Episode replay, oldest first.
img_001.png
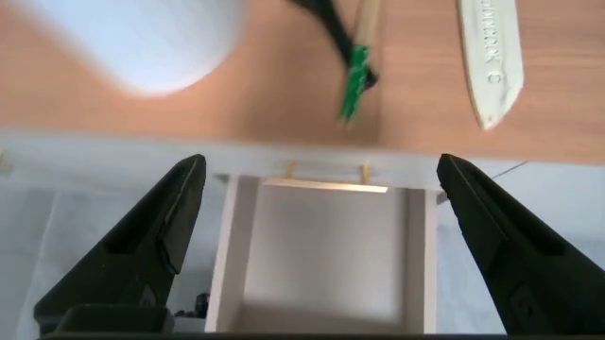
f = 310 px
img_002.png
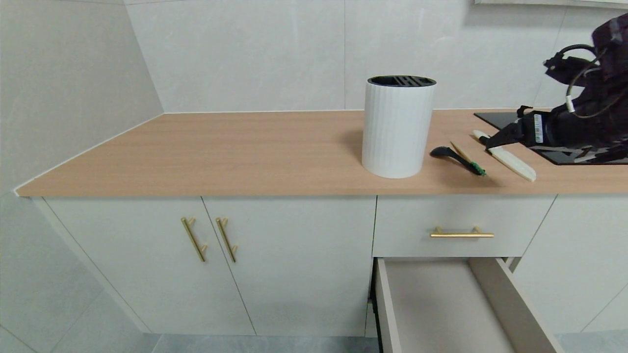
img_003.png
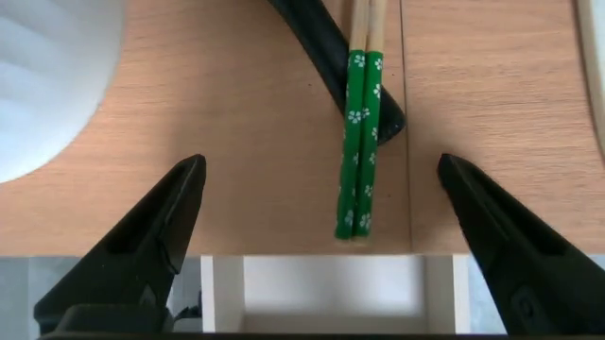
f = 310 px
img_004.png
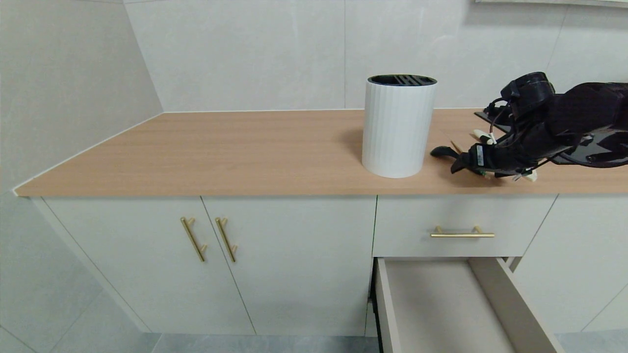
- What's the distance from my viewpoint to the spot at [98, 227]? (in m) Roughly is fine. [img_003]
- Around 0.16 metres.
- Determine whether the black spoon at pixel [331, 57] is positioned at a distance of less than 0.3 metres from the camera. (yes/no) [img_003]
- yes
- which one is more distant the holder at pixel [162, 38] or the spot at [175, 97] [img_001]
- Probably the spot at [175, 97].
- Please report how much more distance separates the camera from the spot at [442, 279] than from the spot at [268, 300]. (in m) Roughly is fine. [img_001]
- By about 0.28 metres.
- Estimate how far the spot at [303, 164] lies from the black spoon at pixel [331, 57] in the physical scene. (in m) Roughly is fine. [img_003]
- About 0.05 metres.
